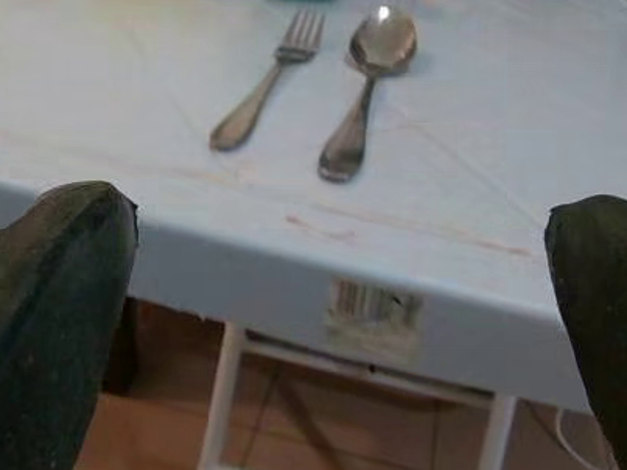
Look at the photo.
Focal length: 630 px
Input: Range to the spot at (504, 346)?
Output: 20.0 centimetres.
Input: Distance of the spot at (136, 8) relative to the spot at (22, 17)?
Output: 7.4 centimetres.
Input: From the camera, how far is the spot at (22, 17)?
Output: 38.2 centimetres.
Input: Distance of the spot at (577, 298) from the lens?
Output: 9.3 centimetres.
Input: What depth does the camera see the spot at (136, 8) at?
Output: 42.0 centimetres.
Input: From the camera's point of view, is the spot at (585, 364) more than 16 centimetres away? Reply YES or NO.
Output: NO.
